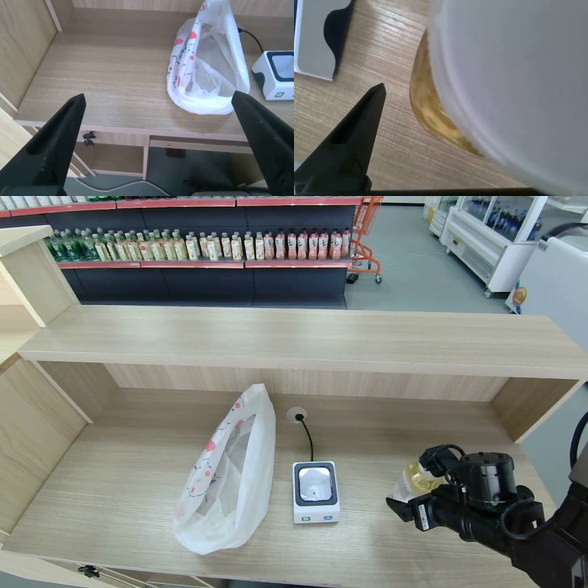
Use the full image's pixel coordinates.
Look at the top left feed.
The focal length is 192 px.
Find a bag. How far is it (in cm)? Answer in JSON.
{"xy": [206, 63], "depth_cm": 52.3}
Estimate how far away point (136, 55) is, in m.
0.56
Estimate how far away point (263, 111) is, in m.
0.10
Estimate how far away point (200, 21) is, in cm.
50.4
